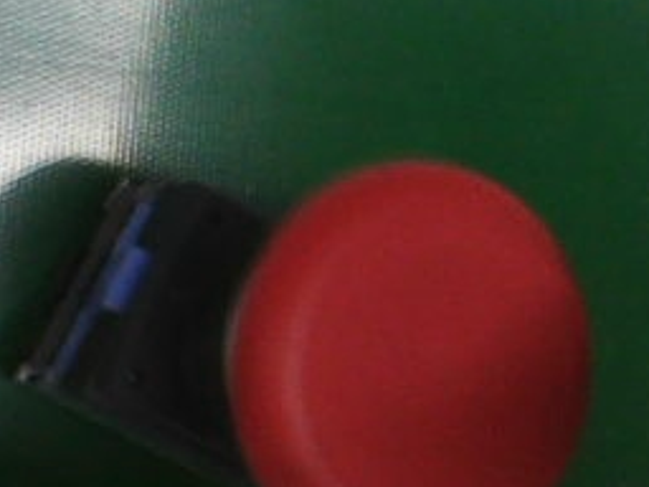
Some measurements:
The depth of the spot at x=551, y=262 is 12.6 centimetres.
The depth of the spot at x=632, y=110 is 21.8 centimetres.
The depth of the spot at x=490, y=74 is 20.6 centimetres.
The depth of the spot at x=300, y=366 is 11.5 centimetres.
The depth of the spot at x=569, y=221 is 21.4 centimetres.
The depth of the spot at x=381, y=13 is 19.8 centimetres.
